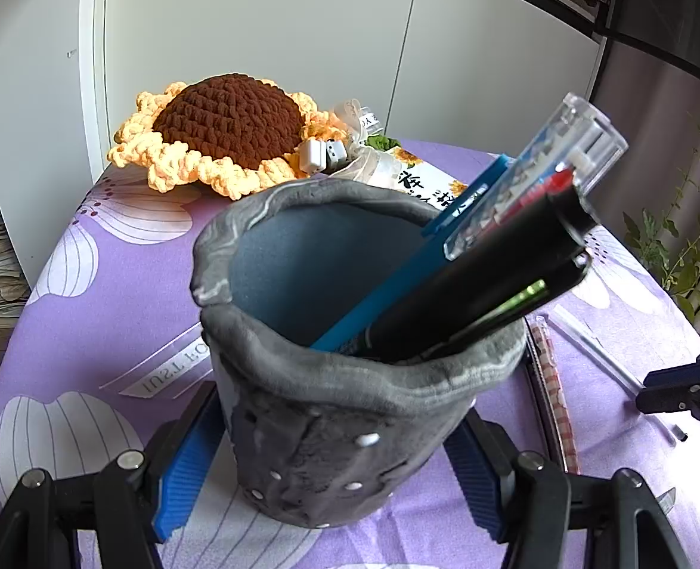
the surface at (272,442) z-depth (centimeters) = 6.9
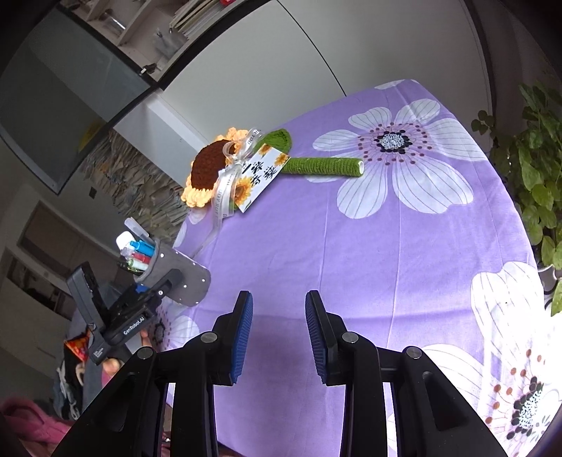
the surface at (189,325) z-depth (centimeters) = 28.4
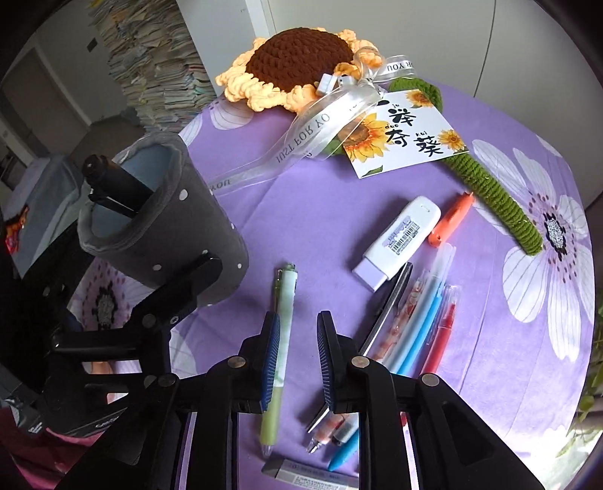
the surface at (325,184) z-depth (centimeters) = 18.2
